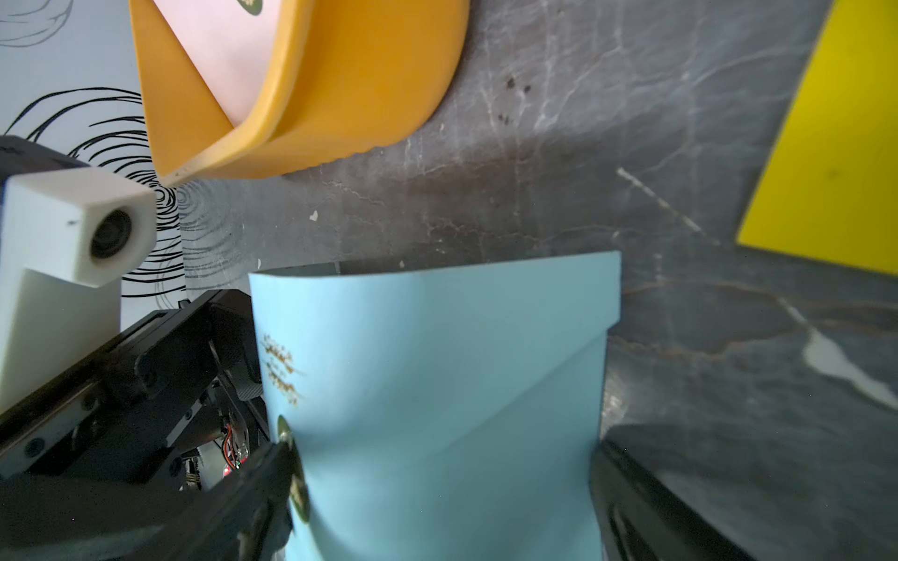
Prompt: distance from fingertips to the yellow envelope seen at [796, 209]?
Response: ~4.0 in

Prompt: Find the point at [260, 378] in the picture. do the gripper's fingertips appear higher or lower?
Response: lower

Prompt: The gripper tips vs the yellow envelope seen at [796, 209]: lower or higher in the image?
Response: lower

